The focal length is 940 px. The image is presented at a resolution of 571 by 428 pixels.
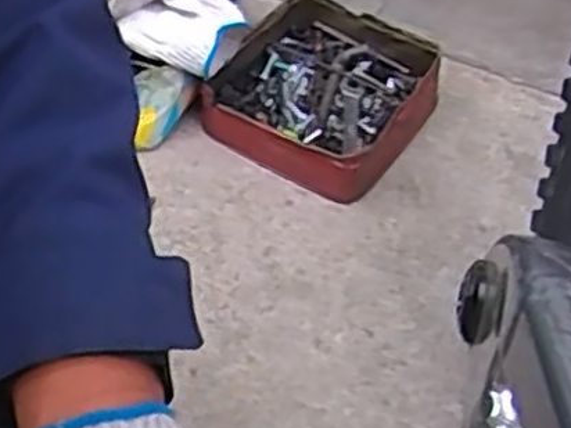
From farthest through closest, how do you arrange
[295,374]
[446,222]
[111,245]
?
[446,222]
[295,374]
[111,245]

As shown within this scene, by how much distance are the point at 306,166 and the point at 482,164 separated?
0.471 ft

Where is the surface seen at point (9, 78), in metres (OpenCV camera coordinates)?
(-0.096, -0.047, 0.317)

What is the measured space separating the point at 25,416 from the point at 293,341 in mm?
373

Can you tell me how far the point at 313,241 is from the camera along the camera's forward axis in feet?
2.349

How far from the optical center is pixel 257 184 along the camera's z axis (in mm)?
757

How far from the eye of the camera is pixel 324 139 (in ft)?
2.456

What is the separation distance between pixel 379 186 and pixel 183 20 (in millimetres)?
203

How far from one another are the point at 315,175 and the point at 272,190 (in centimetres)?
4.1

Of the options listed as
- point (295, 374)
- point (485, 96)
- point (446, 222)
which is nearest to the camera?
point (295, 374)

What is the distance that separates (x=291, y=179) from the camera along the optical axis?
747 mm

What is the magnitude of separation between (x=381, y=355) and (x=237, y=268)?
0.124 meters

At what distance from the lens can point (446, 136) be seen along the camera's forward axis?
2.580 ft

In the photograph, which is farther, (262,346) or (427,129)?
(427,129)

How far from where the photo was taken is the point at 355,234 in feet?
2.355

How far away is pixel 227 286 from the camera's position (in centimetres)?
68.8

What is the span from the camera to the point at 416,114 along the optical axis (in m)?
0.761

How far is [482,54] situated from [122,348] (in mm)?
618

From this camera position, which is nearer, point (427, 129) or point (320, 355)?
point (320, 355)

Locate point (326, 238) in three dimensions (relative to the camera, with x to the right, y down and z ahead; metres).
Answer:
(0.030, 0.018, 0.715)

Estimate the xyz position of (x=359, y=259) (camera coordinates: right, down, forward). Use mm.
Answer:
(54, 33, 704)

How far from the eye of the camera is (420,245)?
2.333 feet
